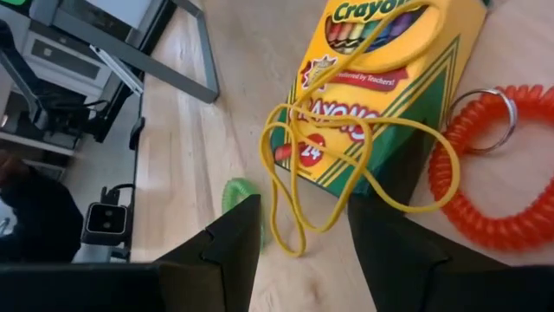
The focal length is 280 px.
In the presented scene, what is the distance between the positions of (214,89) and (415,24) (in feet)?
0.732

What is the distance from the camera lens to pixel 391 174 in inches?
4.34

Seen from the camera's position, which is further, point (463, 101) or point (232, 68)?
point (232, 68)

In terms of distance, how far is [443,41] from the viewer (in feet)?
0.351

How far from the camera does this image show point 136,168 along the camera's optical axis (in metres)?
0.441

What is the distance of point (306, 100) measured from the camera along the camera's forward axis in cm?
14.5

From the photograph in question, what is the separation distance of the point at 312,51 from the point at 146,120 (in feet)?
1.340

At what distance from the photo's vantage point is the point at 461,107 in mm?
113

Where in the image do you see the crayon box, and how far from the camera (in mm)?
(380, 78), 117 mm

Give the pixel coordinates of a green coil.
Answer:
(238, 195)

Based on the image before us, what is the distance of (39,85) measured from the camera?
67.6 cm

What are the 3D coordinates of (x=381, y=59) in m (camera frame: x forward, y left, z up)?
(0.119, -0.044, 0.042)

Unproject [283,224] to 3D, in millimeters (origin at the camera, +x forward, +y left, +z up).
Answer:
(168, -3, -41)

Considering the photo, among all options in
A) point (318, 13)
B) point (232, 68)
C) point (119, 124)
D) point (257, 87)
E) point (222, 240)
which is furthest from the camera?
point (119, 124)

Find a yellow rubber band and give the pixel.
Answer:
(356, 178)

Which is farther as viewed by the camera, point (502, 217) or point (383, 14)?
point (383, 14)

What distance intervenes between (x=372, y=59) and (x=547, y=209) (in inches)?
3.21

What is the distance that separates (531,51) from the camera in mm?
101

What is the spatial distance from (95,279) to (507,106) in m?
0.130

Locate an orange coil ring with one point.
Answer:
(485, 165)

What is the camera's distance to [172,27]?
544mm
